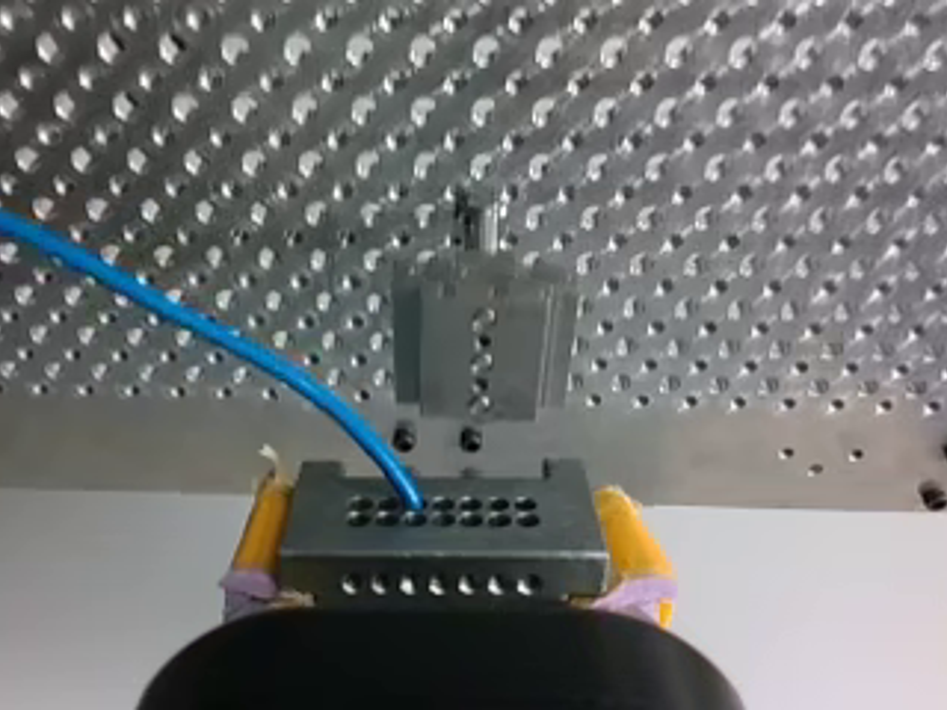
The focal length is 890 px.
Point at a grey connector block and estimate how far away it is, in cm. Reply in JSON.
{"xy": [483, 309], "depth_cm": 21.1}
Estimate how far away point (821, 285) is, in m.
0.338
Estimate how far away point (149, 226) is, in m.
0.331
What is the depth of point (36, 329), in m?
0.372
